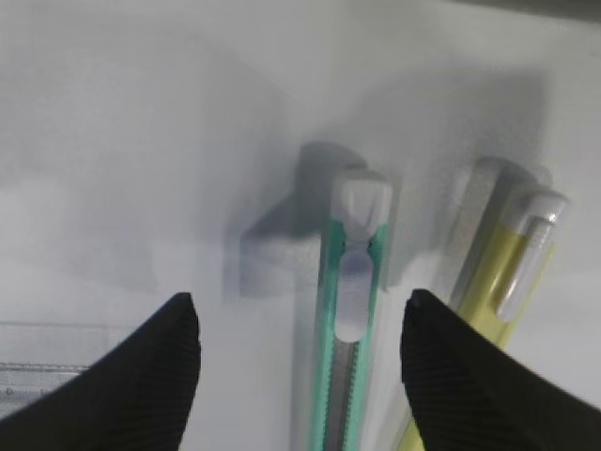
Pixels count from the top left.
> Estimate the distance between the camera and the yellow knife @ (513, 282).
12.5 cm
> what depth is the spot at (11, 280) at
13.5 cm
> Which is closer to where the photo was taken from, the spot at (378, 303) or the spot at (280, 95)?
The spot at (280, 95)
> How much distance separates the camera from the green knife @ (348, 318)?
12.7 cm
